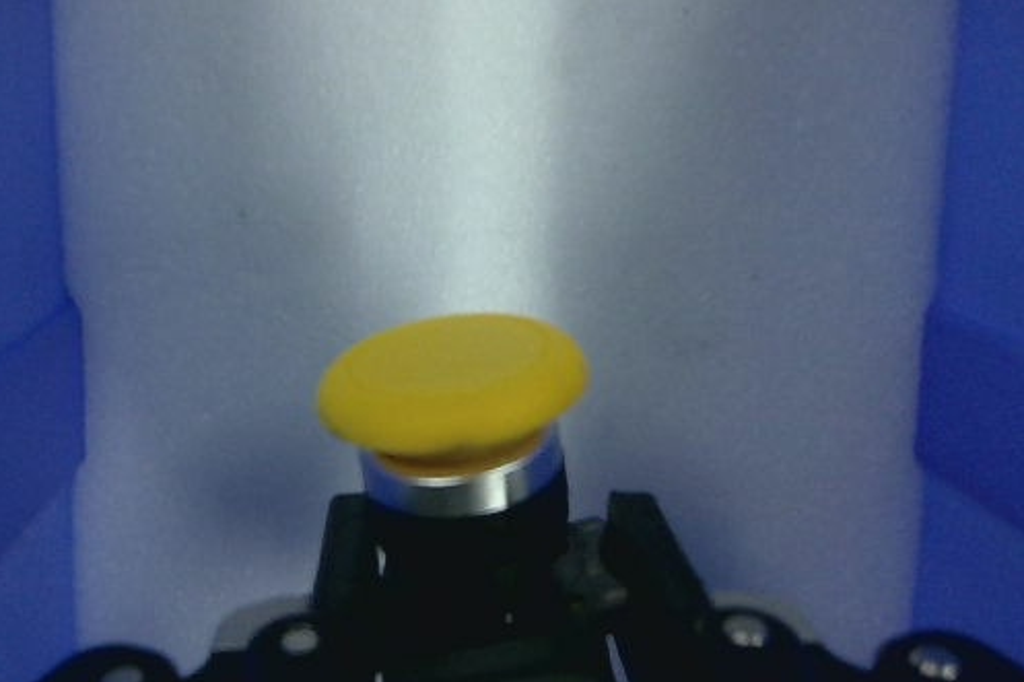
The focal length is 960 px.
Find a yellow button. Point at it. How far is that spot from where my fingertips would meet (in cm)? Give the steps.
Where the fingertips would meet: at (492, 553), depth: about 16.0 cm
Yellow button: at (456, 388), depth: about 14.3 cm
Ahead = object depth - fingertip depth = 14.3 - 16.0 = -1.7 cm
Right of the fingertips: about -0.7 cm
Down from the fingertips: about -3.1 cm
Straight-line distance = sqrt(ahead^2 + right^2 + down^2) = sqrt((-1.7)^2 + (-0.7)^2 + (-3.1)^2) = 3.6 cm
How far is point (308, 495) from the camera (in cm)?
19.6
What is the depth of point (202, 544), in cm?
19.6
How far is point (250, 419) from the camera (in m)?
0.193
